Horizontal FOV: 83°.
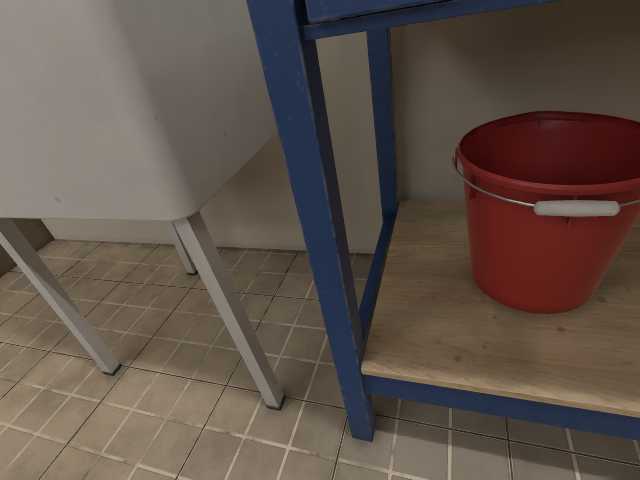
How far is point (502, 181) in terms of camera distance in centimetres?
49.5

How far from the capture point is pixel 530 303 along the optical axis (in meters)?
0.611

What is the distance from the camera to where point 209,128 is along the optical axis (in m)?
0.550

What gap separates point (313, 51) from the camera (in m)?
0.353

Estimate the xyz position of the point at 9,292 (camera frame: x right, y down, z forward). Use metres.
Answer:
(-1.212, 0.205, 1.421)

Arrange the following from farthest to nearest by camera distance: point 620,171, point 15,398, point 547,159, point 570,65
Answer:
point 15,398 > point 570,65 > point 547,159 > point 620,171

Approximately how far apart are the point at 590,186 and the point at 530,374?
0.923ft

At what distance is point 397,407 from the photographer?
787mm

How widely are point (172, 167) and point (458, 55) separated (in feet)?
2.244

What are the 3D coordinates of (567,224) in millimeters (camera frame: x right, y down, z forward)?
(325, -20, 479)

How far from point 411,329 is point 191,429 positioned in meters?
0.559

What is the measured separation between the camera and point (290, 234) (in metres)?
1.284

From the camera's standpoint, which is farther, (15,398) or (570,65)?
(15,398)

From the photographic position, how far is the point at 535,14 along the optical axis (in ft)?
2.417

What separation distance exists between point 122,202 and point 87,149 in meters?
0.084

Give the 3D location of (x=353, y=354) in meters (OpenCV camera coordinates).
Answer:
(0.053, 0.181, 0.576)

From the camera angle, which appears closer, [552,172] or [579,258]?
[579,258]

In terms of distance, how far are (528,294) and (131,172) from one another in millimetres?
632

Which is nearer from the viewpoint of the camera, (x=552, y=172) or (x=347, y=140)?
(x=552, y=172)

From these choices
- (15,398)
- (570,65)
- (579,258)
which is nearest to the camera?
(579,258)

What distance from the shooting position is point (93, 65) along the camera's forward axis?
0.397m

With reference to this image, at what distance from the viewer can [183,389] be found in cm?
91.9

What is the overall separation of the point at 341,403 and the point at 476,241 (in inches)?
18.31
